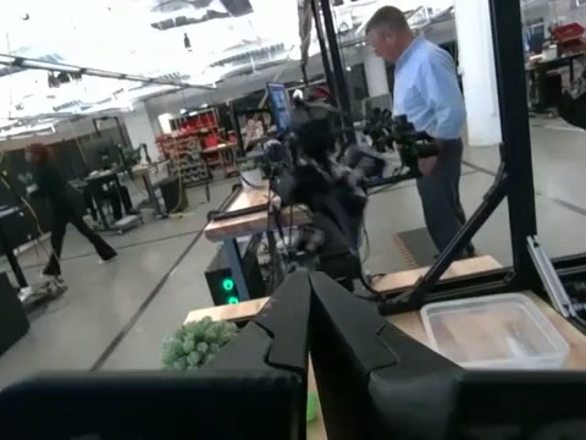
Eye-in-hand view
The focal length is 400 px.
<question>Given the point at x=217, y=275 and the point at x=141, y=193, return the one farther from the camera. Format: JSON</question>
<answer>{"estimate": "point at x=141, y=193"}</answer>
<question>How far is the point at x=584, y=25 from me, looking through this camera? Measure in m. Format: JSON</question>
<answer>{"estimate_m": 4.04}</answer>
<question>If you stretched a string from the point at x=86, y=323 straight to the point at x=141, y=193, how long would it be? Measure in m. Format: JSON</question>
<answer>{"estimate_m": 2.49}</answer>
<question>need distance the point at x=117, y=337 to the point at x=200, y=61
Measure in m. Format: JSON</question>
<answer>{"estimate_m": 3.30}</answer>
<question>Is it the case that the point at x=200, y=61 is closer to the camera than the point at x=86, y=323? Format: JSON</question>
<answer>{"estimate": false}</answer>
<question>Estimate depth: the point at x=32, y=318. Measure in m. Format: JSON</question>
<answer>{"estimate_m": 3.09}</answer>
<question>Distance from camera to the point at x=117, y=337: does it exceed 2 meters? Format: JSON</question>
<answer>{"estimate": true}</answer>
